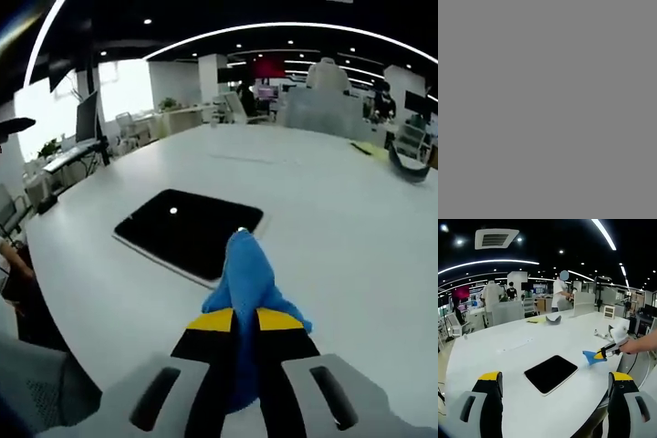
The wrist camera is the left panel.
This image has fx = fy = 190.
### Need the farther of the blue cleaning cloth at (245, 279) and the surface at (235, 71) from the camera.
the surface at (235, 71)

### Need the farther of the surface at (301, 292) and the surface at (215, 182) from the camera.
the surface at (215, 182)

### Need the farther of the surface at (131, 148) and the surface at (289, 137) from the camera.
the surface at (131, 148)

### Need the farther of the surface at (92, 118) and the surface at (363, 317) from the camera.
the surface at (92, 118)

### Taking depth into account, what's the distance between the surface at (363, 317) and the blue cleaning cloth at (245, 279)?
6.2 inches

